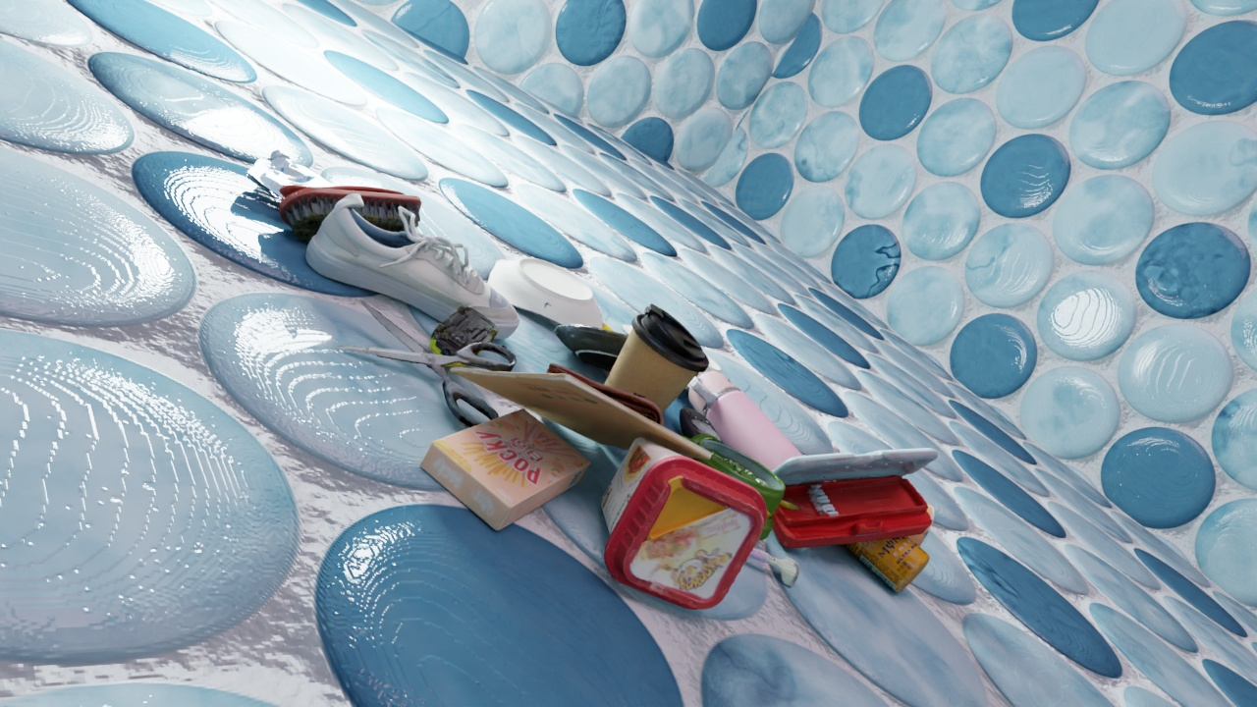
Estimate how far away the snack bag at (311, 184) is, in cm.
103.9
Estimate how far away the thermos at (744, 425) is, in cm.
111.2
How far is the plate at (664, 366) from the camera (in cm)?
127.9
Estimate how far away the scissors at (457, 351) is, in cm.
83.7
